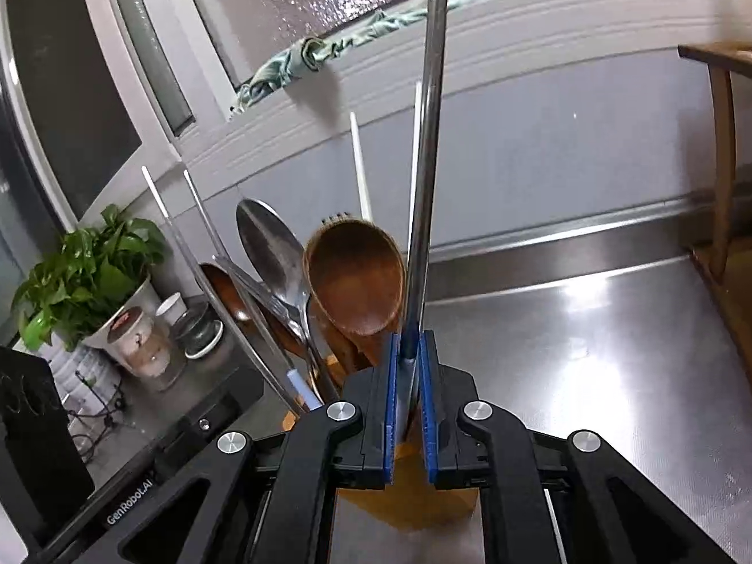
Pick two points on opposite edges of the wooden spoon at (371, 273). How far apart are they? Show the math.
Real span ≈ 4.5 cm
Edges: (327, 317), (397, 248)
Apparent span = √((397 − 327)² + (317 − 248)²) = 98 px
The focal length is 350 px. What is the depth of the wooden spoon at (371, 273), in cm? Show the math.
Depth = focal length × real span ÷ apparent span = 350 × 4.5 ÷ 98 = 16.1 cm
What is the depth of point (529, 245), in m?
0.297
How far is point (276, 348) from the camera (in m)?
0.167
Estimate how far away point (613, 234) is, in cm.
26.7
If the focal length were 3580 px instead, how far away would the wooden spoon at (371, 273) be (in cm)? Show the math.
Depth = focal length × real span ÷ apparent span = 3580 × 4.5 ÷ 98 = 164.4 cm
